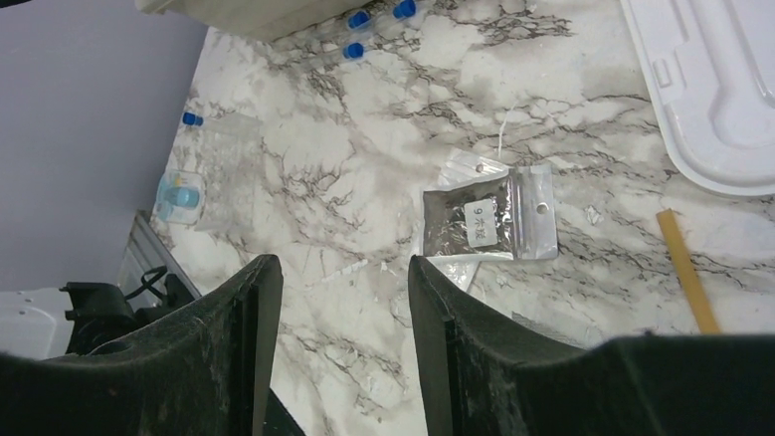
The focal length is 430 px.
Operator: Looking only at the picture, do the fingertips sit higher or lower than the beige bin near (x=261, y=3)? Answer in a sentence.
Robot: In the picture, the fingertips appear lower than the beige bin near (x=261, y=3).
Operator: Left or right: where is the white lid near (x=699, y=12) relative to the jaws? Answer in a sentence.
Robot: To reach the white lid near (x=699, y=12), the hand has to go right.
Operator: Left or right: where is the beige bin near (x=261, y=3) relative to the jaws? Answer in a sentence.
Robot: To reach the beige bin near (x=261, y=3), the hand has to go left.
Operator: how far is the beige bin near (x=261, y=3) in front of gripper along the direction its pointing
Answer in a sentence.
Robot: The beige bin near (x=261, y=3) lies ahead of the gripper tips, along the gripper axis, by 32.7 cm.
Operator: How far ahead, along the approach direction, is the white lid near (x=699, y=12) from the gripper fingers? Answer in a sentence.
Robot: Depth-wise, along the approach, the white lid near (x=699, y=12) lies in front of the fingers by 13.2 cm.
